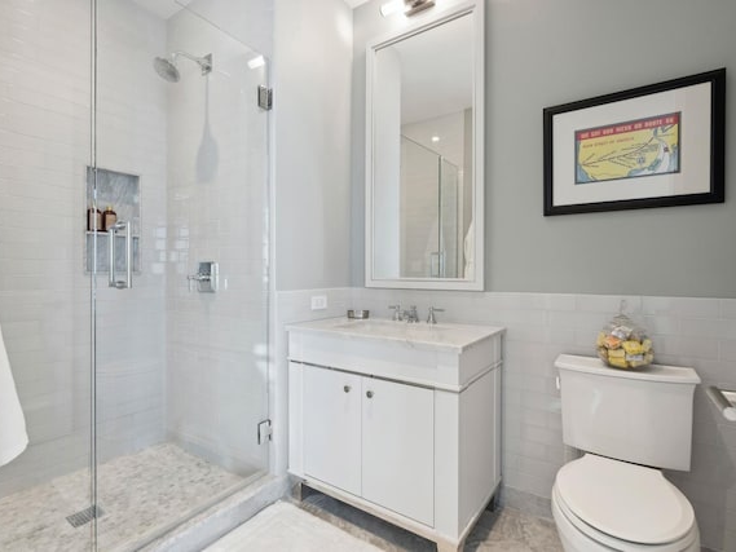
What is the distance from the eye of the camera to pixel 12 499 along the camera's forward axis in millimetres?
1776

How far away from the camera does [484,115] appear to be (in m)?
2.00

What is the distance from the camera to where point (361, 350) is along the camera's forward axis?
5.83 feet

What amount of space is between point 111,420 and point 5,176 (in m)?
1.29

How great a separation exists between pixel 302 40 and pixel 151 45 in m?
0.81

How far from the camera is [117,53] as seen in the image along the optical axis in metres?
2.06

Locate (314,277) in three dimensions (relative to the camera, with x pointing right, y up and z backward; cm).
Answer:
(-30, -1, -226)

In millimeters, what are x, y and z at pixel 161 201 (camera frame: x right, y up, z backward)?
(-1160, 420, -2212)

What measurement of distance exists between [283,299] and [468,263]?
3.21ft

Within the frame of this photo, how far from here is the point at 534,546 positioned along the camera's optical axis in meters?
1.67

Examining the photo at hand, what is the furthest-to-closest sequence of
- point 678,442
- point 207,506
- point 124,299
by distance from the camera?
point 124,299
point 207,506
point 678,442

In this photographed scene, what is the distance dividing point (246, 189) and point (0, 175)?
109 centimetres

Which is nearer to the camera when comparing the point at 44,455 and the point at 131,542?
the point at 131,542

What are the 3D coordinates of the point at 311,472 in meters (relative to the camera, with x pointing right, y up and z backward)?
(-0.28, -0.97, -1.95)

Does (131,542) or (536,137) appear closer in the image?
(131,542)

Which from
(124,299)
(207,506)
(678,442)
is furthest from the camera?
(124,299)

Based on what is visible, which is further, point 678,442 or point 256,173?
point 256,173

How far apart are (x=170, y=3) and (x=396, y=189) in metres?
1.55

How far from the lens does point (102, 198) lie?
2058 mm

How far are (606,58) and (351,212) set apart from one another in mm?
1479

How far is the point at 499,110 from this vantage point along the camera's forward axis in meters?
1.97

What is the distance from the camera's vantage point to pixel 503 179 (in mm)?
1962

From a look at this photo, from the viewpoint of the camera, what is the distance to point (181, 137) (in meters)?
2.30
